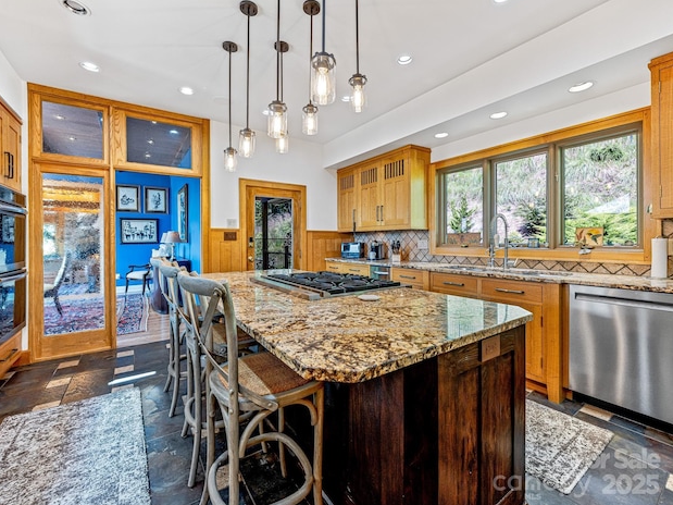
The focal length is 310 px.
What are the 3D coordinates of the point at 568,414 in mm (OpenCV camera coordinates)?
(1627, 1133, 2195)

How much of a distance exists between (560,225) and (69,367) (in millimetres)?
4953

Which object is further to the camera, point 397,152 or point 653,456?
point 397,152

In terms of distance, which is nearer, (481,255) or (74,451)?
(74,451)

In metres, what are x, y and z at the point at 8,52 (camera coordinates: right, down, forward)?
(-2.74, -1.67, 2.60)

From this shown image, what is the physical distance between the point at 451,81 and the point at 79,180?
159 inches

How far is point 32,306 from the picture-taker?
10.3 ft

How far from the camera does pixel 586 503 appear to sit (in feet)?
4.77

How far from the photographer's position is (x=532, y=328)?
8.29 ft

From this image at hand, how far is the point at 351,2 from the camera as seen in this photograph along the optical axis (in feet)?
6.72

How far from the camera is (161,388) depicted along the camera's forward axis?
258cm

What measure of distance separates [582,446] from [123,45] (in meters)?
4.26

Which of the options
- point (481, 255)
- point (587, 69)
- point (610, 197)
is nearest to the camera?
point (587, 69)

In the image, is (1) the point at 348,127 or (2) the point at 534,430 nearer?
(2) the point at 534,430

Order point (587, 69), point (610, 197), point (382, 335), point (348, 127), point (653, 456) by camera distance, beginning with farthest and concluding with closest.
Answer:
point (348, 127), point (610, 197), point (587, 69), point (653, 456), point (382, 335)

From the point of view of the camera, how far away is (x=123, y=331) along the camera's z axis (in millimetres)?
4119

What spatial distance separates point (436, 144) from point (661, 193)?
2265 mm

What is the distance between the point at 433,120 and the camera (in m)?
3.20

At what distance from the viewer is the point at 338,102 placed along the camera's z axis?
358cm

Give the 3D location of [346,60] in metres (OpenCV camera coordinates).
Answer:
(0.09, -1.67, 2.71)

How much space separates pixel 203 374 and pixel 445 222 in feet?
11.1

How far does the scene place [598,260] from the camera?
8.87ft

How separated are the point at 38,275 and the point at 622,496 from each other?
4.80 meters
